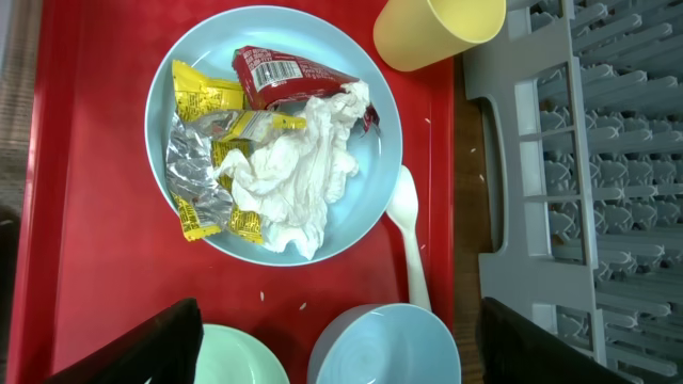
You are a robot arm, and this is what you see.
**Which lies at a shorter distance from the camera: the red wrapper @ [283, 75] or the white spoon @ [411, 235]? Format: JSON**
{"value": "red wrapper"}

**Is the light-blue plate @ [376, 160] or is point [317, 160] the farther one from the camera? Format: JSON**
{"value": "light-blue plate @ [376, 160]"}

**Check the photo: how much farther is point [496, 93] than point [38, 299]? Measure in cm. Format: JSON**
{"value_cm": 11.3}

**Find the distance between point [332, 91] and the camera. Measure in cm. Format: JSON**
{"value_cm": 22.9}

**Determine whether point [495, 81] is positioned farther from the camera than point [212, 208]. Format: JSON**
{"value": true}

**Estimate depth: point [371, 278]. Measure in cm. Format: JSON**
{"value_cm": 28.7}

